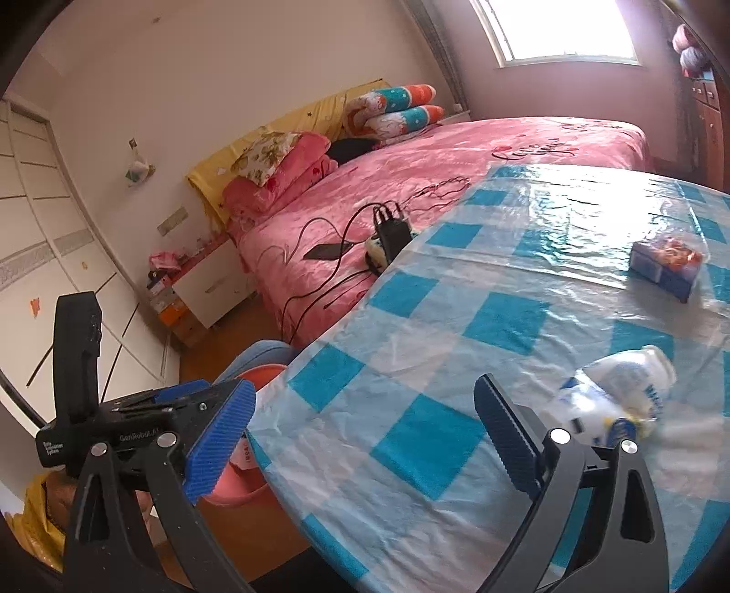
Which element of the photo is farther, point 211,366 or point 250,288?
point 250,288

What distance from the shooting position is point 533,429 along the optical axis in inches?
2.81

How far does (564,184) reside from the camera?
316mm

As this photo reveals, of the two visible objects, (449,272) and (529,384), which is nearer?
(529,384)

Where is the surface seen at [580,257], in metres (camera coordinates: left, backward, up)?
(-0.202, -0.209, 0.043)

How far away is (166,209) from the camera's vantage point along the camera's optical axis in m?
1.57

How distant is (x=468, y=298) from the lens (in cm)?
23.5

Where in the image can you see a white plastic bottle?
[624,392]

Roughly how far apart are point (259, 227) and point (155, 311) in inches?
39.03

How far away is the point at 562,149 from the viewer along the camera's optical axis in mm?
644

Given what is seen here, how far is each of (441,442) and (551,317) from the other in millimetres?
123

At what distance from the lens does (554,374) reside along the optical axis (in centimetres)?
14.8

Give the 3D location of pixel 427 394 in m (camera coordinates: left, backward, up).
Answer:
(-0.041, -0.182, -0.063)

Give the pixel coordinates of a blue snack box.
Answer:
(666,266)

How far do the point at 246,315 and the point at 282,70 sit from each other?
1968mm

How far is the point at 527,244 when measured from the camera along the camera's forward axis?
10.04 inches

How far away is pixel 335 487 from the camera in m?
0.15

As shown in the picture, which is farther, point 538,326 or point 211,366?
point 211,366

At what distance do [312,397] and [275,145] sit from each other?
1600 millimetres

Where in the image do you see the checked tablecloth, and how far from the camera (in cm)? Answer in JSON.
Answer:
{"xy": [456, 346], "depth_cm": 20.3}
